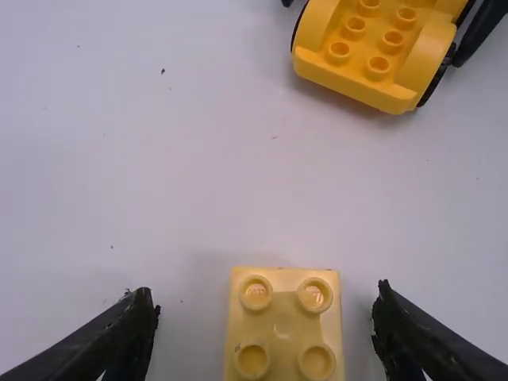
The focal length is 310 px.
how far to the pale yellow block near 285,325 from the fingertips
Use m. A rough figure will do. 0.01 metres.
